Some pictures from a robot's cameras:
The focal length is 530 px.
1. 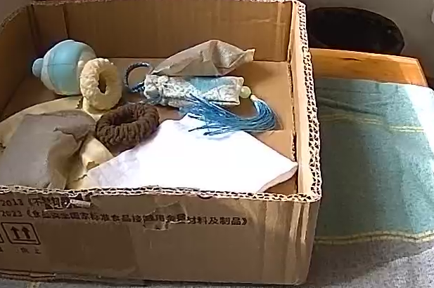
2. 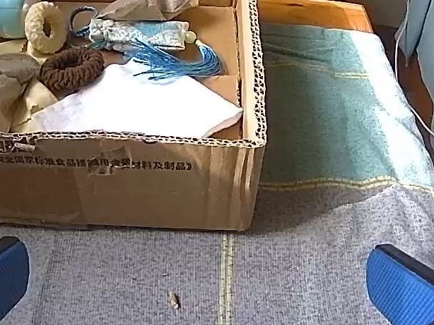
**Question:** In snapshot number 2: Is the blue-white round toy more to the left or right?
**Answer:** left

